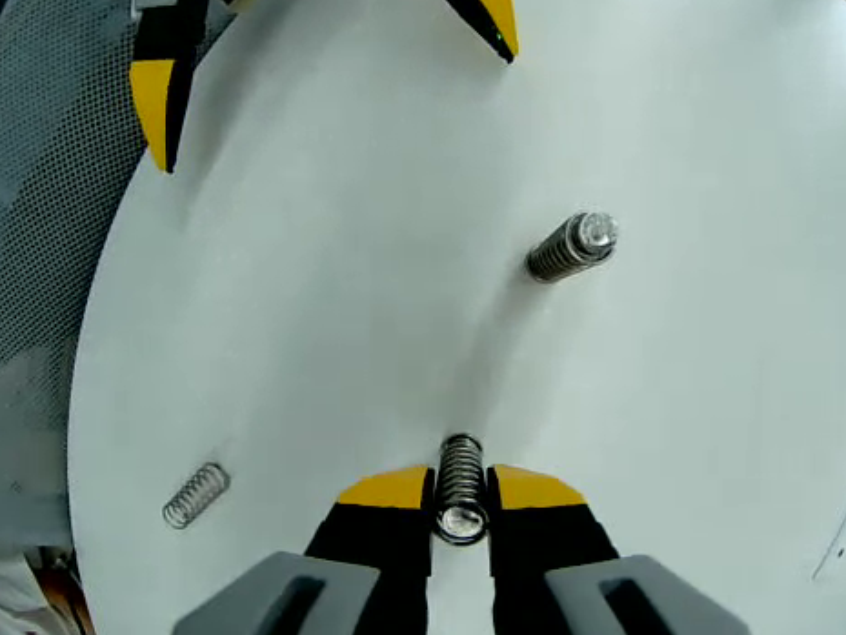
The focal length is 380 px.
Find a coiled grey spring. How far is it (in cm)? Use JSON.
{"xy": [584, 239], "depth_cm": 9.7}
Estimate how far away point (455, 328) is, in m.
0.15
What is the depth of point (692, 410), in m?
0.15
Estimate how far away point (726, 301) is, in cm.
15.6
